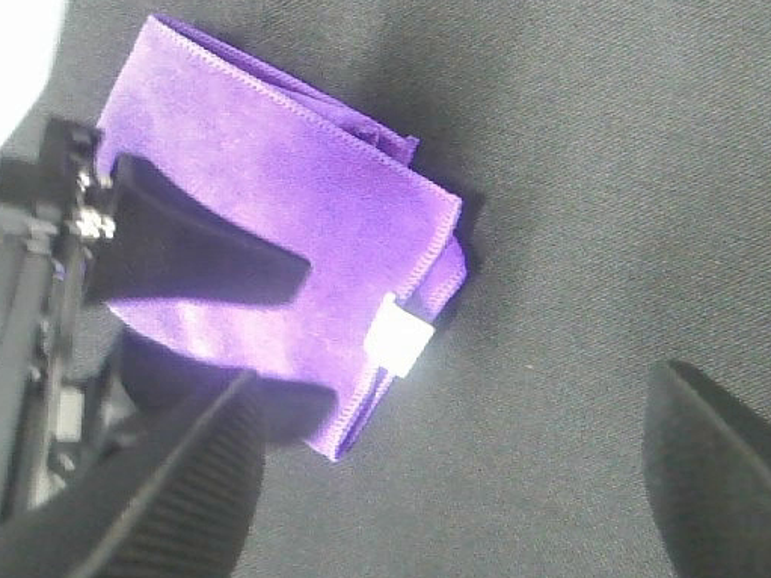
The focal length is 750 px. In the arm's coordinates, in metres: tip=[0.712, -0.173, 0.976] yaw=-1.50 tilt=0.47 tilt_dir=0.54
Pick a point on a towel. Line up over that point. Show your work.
Towel: at (270, 218)
Where the gripper would land: (548, 321)
Error right in the image ≈ -0.124 m
Error up in the image ≈ 0.045 m
Image right, in the arm's axes = (cos(yaw), sin(yaw)) = (cos(-1.50), sin(-1.50)) = (0.071, -0.997)
Image up, in the arm's axes = (-sin(yaw), cos(yaw)) = (0.997, 0.071)
Move = error right · image right + error up · image up = -0.124 · (0.071, -0.997) + 0.045 · (0.997, 0.071) = (0.036, 0.127) m
Goal = tip + move = (0.712, -0.173) + (0.036, 0.127) = (0.748, -0.046) m
Length of the move = √(0.036² + 0.127²) = 0.132 m
Lined up already (within 0.02 m)? 0.132 ≥ 0.02, so no
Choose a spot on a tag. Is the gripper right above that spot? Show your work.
Tag: at (403, 335)
Where the gripper would land: (548, 321)
Error right in the image ≈ -0.064 m
Error up in the image ≈ -0.007 m
Image right, in the arm's axes = (cos(yaw), sin(yaw)) = (cos(-1.50), sin(-1.50)) = (0.071, -0.997)
Image up, in the arm's axes = (-sin(yaw), cos(yaw)) = (0.997, 0.071)
Move = error right · image right + error up · image up = -0.064 · (0.071, -0.997) + (-0.007) · (0.997, 0.071) = (-0.012, 0.063) m
Goal = tip + move = (0.712, -0.173) + (-0.012, 0.063) = (0.700, -0.110) m
Length of the move = √((-0.012)² + 0.063²) = 0.064 m
Lined up (within 0.02 m)? 0.064 ≥ 0.02, so no
